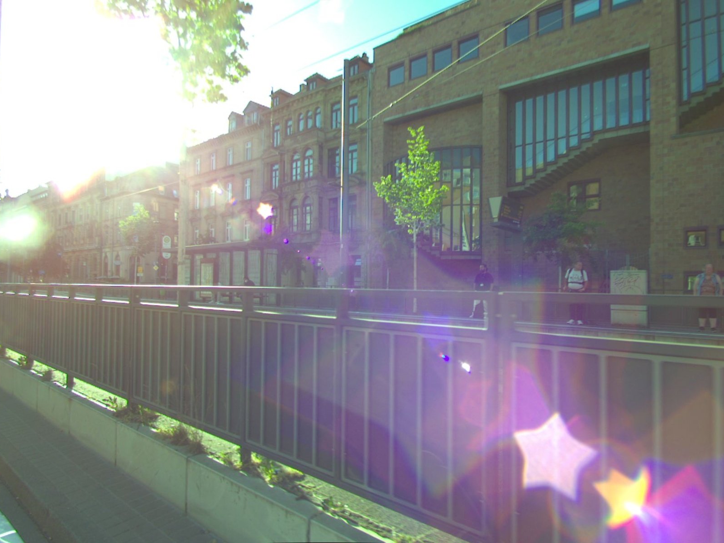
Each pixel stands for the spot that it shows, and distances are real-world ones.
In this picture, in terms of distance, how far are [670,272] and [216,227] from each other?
37.6 metres

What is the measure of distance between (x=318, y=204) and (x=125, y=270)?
3687cm

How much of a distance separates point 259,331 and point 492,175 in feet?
67.1

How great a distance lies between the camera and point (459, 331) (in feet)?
39.8

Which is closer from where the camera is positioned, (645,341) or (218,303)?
(645,341)

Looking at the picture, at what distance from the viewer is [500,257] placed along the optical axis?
27.5m

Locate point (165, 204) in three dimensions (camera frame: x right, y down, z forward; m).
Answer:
(-27.91, -9.24, 62.05)

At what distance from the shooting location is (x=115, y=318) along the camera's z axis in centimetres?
1463

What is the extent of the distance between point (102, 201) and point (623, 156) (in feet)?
211

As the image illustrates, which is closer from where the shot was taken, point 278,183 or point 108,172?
point 278,183

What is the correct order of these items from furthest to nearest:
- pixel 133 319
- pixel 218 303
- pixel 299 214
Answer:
pixel 299 214, pixel 218 303, pixel 133 319

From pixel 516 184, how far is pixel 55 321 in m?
27.5

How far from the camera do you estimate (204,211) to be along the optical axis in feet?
153

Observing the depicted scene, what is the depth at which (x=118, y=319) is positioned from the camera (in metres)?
14.6

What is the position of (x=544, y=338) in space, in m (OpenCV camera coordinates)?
(4.18, 1.51, 10.80)

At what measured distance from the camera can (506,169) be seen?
2843 cm

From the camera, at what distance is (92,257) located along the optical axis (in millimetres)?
65575

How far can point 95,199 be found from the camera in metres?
65.4

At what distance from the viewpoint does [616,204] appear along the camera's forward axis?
88.5 ft

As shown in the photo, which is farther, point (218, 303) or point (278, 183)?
point (278, 183)

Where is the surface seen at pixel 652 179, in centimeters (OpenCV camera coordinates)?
(1393, -429, 2288)

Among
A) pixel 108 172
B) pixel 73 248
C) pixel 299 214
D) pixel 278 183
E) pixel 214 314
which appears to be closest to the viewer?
pixel 214 314

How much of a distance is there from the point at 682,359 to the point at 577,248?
15.5 meters
